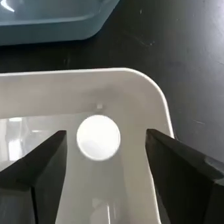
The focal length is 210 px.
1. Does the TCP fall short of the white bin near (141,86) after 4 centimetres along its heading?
no
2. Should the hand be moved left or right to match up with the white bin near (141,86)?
The answer is right.
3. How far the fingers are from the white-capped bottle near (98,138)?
Looks like 1.8 centimetres.
